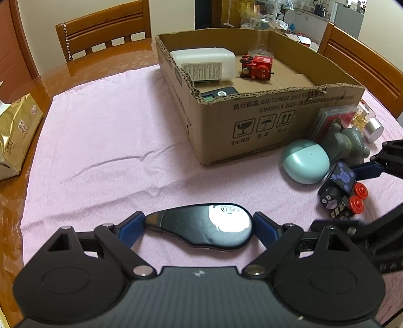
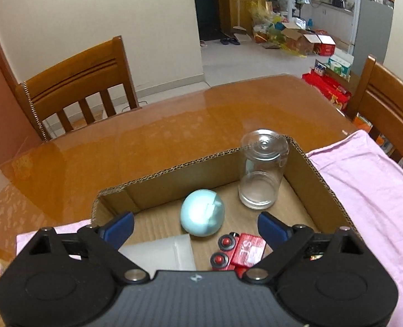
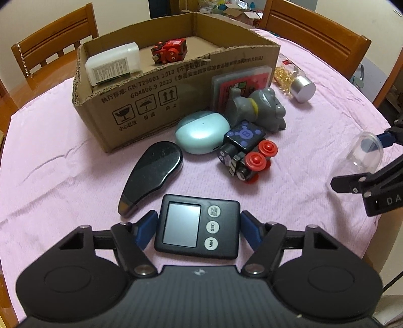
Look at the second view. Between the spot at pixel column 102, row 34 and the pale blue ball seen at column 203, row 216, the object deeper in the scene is the spot at pixel column 102, row 34.
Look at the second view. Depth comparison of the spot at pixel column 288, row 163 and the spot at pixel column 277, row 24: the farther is the spot at pixel column 277, row 24.
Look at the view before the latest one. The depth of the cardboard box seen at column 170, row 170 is 0.229 m.
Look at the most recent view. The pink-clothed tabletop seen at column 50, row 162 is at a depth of 0.187 m.
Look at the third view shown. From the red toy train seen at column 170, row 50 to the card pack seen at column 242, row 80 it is 0.128 m.
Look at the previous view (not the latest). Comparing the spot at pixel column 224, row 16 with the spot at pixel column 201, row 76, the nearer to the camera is the spot at pixel column 201, row 76.
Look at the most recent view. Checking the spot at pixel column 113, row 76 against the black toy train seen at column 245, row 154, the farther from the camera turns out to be the spot at pixel column 113, row 76.
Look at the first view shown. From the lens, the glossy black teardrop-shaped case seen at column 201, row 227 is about 0.131 m away.
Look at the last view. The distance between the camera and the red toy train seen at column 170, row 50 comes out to 0.239 m.
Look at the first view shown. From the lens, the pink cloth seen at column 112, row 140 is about 0.205 m away.
